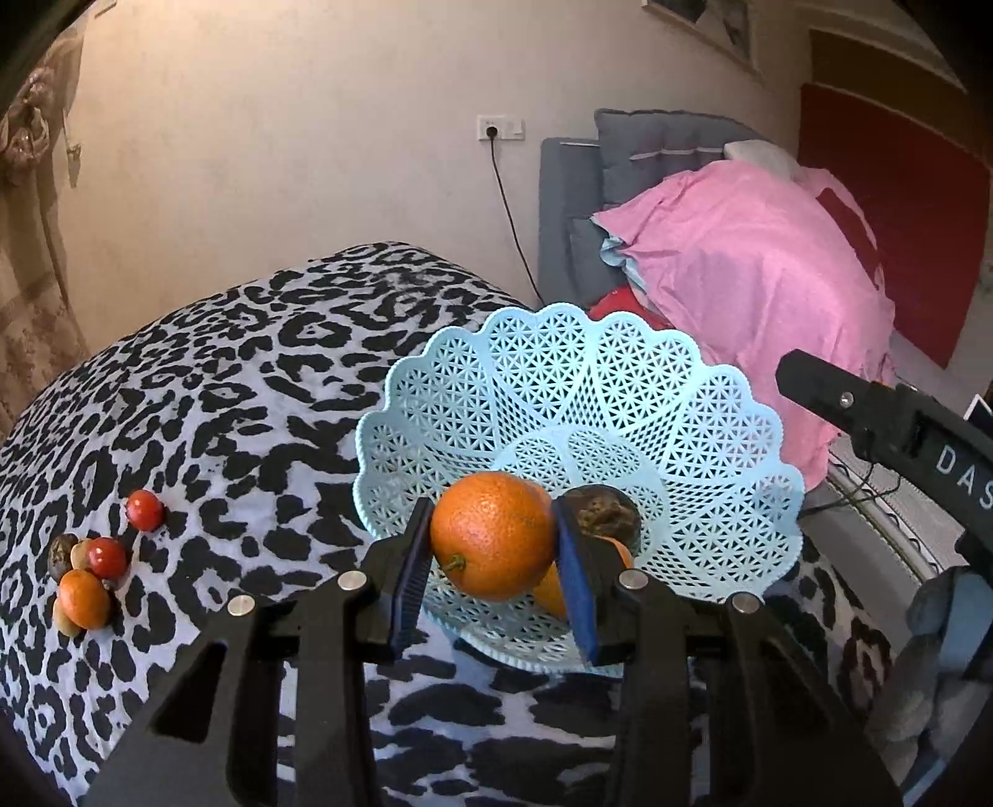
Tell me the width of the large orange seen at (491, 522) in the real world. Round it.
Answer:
3 cm
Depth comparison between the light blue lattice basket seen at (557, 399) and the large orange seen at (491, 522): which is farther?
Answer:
the light blue lattice basket
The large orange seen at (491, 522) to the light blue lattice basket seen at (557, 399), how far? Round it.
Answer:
16 cm
